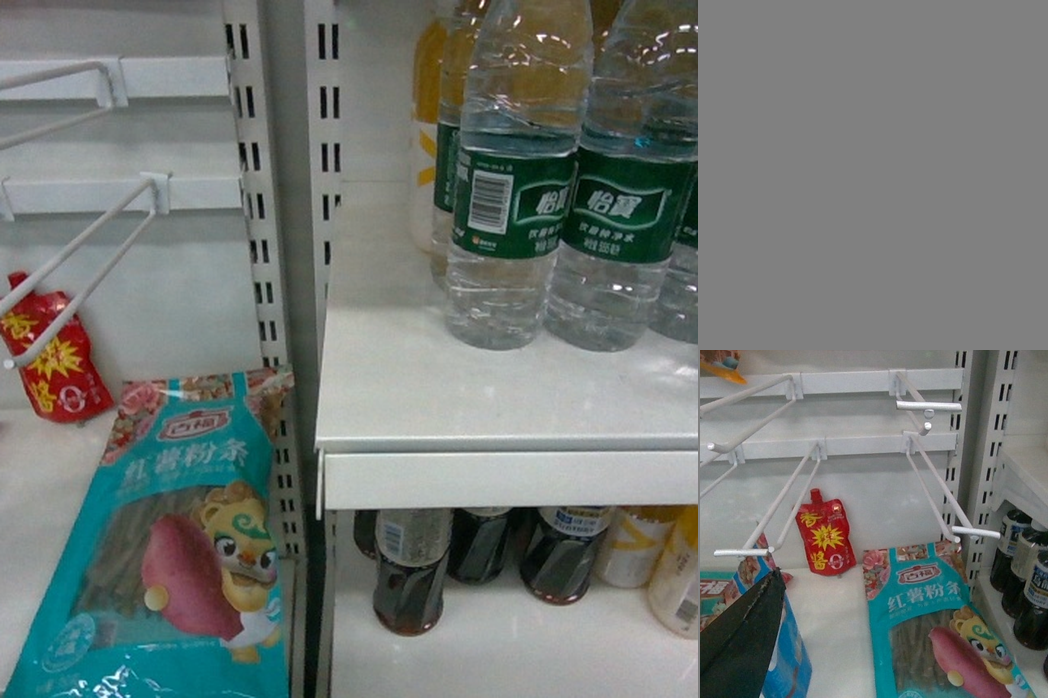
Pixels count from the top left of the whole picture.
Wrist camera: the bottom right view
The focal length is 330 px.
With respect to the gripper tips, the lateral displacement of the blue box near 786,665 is 13 centimeters left.
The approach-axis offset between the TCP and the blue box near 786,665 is 17 centimeters.
